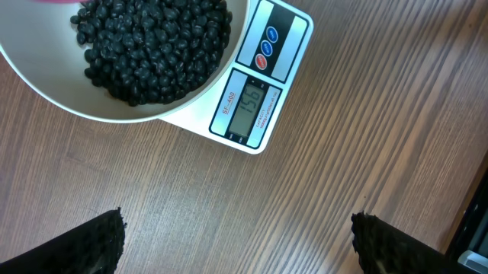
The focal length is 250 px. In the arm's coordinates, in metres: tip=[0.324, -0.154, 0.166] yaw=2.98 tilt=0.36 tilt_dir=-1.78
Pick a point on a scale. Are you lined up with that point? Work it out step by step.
Scale: pixel (232, 115)
Spot straight below the gripper: (240, 153)
Gap right in the image ≈ -0.008 m
Gap up in the image ≈ 0.042 m
Image right, in the arm's axes = (cos(yaw), sin(yaw)) = (cos(2.98), sin(2.98)) = (-0.987, 0.161)
Image up, in the arm's axes = (-sin(yaw), cos(yaw)) = (-0.161, -0.987)
Move = gap right · image right + gap up · image up = -0.008 · (-0.987, 0.161) + 0.042 · (-0.161, -0.987) = (0.001, -0.043) m
Target = tip + move = (0.324, -0.154) + (0.001, -0.043) = (0.325, -0.197) m
Length of the move = √(0.001² + (-0.043)²) = 0.043 m
Lined up (within 0.02 m)? 0.043 ≥ 0.02, so no
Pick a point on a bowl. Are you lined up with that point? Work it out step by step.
Bowl: pixel (41, 49)
Spot straight below the gripper: (240, 153)
Gap right in the image ≈ -0.147 m
Gap up in the image ≈ 0.088 m
Image right, in the arm's axes = (cos(yaw), sin(yaw)) = (cos(2.98), sin(2.98)) = (-0.987, 0.161)
Image up, in the arm's axes = (-sin(yaw), cos(yaw)) = (-0.161, -0.987)
Move = gap right · image right + gap up · image up = -0.147 · (-0.987, 0.161) + 0.088 · (-0.161, -0.987) = (0.131, -0.111) m
Target = tip + move = (0.324, -0.154) + (0.131, -0.111) = (0.455, -0.265) m
Length of the move = √(0.131² + (-0.111)²) = 0.172 m
Lined up (within 0.02 m)? 0.172 ≥ 0.02, so no
